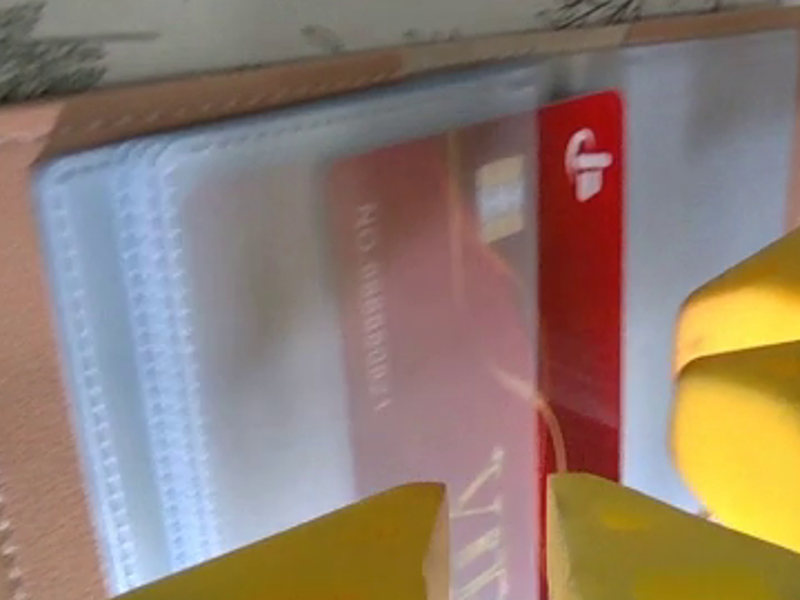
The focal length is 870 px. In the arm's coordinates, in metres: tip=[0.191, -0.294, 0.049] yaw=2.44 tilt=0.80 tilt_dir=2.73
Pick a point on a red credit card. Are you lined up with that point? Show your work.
Red credit card: at (581, 130)
Where the gripper would land, going straight down: (374, 447)
Gap right in the image ≈ 0.038 m
Gap up in the image ≈ 0.035 m
Image right, in the arm's axes = (cos(yaw), sin(yaw)) = (cos(2.44), sin(2.44)) = (-0.764, 0.645)
Image up, in the arm's axes = (-sin(yaw), cos(yaw)) = (-0.645, -0.764)
Move = gap right × image right + gap up × image up = 0.038 × (-0.764, 0.645) + 0.035 × (-0.645, -0.764) = (-0.052, -0.002) m
Target = tip + move = (0.191, -0.294) + (-0.052, -0.002) = (0.139, -0.296) m
Length of the move = √((-0.052)² + (-0.002)²) = 0.052 m
Lined up (within 0.02 m)? 0.052 ≥ 0.02, so no
